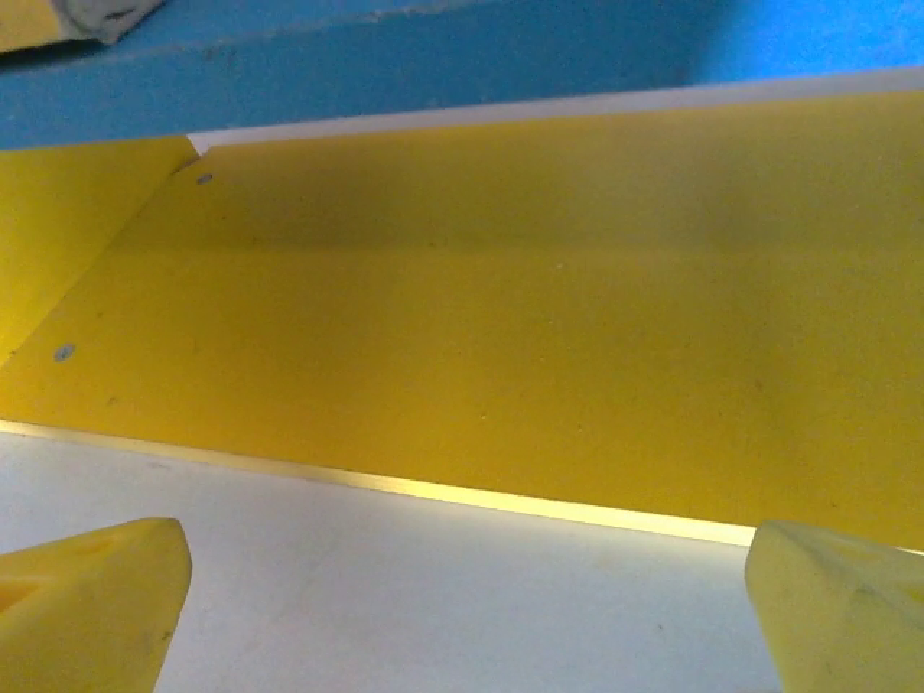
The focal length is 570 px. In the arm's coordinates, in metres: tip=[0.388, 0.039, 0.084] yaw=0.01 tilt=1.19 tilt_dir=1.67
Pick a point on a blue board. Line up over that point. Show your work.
Blue board: at (233, 64)
Where the gripper would land: (525, 650)
Error right in the picture ≈ -0.016 m
Error up in the picture ≈ 0.037 m
Picture right, in the arm's axes = (cos(yaw), sin(yaw)) = (cos(0.01), sin(0.01)) = (1.000, 0.010)
Picture up, in the arm's axes = (-sin(yaw), cos(yaw)) = (-0.010, 1.000)
Move = error right · picture right + error up · picture up = -0.016 · (1.000, 0.010) + 0.037 · (-0.010, 1.000) = (-0.016, 0.037) m
New position = tip + move = (0.388, 0.039) + (-0.016, 0.037) = (0.372, 0.076) m
Length of the move = √((-0.016)² + 0.037²) = 0.040 m
Lined up to begin with (within 0.02 m)? 0.040 ≥ 0.02, so no
